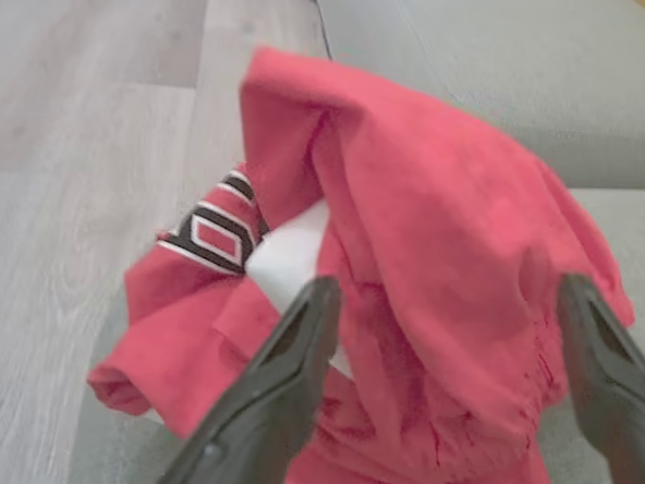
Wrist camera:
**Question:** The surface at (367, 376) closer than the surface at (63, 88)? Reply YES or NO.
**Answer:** YES

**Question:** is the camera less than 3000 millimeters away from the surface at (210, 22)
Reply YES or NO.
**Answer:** YES

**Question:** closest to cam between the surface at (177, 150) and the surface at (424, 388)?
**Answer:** The surface at (424, 388)

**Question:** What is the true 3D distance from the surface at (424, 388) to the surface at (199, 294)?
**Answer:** 107 millimeters

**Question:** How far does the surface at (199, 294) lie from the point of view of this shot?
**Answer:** 248 millimeters

